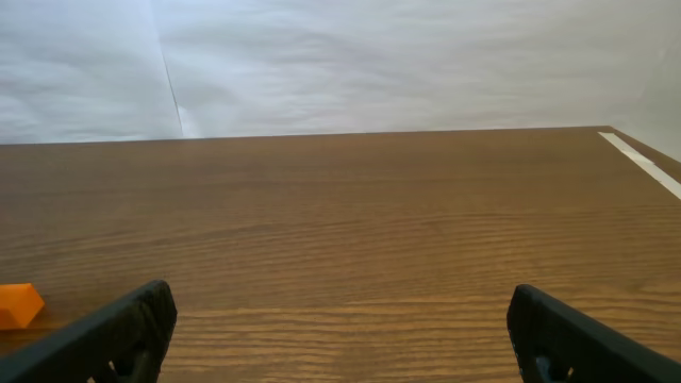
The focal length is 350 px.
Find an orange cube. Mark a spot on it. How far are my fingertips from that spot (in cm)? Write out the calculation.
Where the fingertips would meet: pixel (342, 298), depth ≈ 9.8 cm
Orange cube: pixel (19, 303), depth ≈ 28.5 cm
Forward = object depth − fingertip depth = 28.5 − 9.8 = 18.7 cm
Right of the fingertips ≈ -26.6 cm
Down from the fingertips ≈ 6.1 cm
Total distance = √(forward² + right² + down²) = √(18.7² + (-26.6)² + 6.1²) = 33.1 cm
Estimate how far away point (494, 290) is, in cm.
32.0
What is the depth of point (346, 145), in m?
0.585
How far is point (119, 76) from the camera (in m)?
0.552
